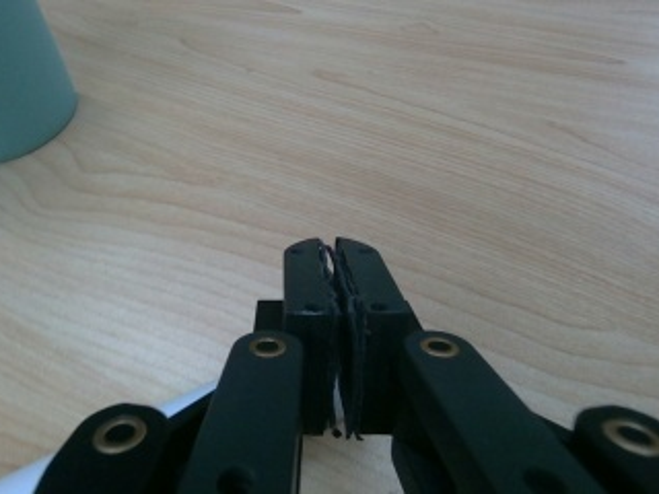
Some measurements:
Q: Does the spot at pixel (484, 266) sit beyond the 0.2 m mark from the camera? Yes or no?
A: no
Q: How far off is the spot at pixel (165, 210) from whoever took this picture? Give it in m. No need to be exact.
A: 0.19 m or so.
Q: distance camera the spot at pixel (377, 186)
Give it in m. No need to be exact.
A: It's roughly 0.19 m from the lens.
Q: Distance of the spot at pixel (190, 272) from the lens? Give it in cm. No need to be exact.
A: Somewhere near 17 cm.
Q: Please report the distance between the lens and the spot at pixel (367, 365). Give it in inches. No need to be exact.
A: Its depth is about 3 in.
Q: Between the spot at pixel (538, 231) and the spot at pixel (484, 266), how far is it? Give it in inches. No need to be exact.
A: ~1 in
